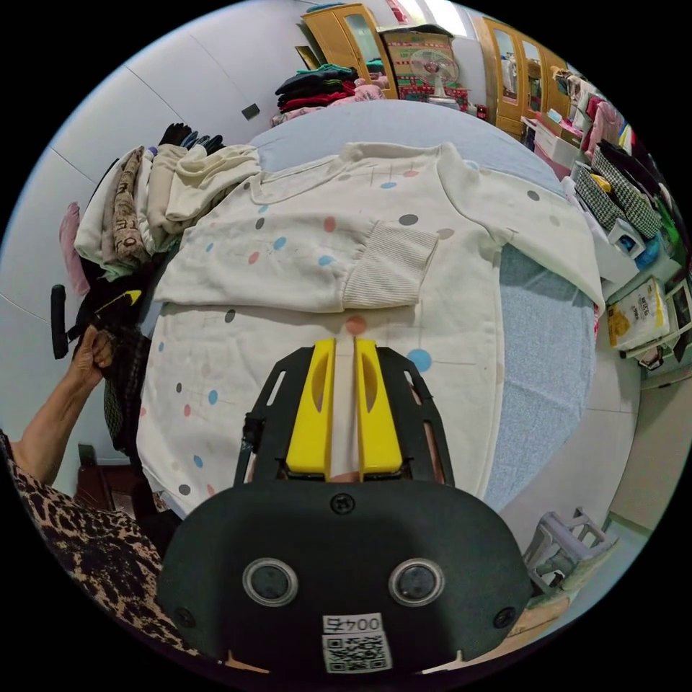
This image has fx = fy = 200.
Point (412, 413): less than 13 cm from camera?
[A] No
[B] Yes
B

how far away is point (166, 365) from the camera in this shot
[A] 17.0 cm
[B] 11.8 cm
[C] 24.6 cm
C

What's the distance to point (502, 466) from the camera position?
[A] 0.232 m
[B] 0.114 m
B

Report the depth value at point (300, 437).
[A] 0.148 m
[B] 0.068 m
B

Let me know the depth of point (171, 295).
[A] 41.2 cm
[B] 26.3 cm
B

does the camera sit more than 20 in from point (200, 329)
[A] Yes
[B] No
B

